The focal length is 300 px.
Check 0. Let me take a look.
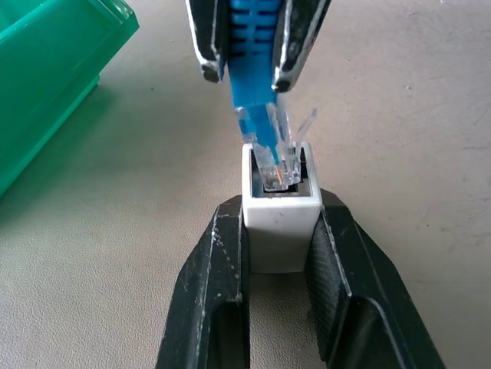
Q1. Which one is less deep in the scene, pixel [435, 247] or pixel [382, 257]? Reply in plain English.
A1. Pixel [382, 257], it seems.

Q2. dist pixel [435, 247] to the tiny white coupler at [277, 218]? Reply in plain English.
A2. Looks like 5.5 cm.

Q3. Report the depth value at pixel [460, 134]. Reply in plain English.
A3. That's 11.9 cm.

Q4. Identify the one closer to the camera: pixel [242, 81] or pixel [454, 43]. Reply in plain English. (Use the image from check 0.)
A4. Pixel [242, 81], by the look of it.

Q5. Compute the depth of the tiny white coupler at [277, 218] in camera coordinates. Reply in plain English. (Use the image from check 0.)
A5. Around 7.2 cm.

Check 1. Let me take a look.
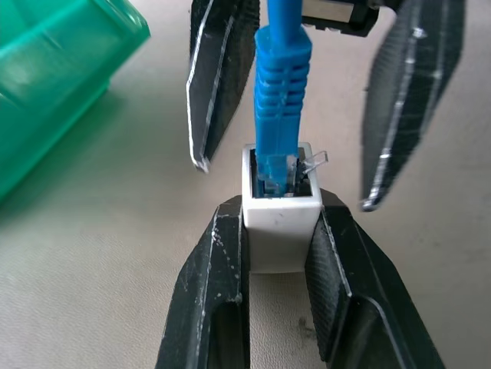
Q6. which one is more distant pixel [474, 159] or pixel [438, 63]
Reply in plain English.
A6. Pixel [474, 159] is further.

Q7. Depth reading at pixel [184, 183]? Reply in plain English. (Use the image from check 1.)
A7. 11.5 cm.

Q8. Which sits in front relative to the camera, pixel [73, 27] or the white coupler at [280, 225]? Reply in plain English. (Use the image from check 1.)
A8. That would be the white coupler at [280, 225].

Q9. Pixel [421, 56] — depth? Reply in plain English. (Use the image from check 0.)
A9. Roughly 15.5 cm from the viewpoint.

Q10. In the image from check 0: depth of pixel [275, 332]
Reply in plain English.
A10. Approximately 7.8 cm.

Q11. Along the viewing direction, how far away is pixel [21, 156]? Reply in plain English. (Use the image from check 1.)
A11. Depth: 10.8 cm.

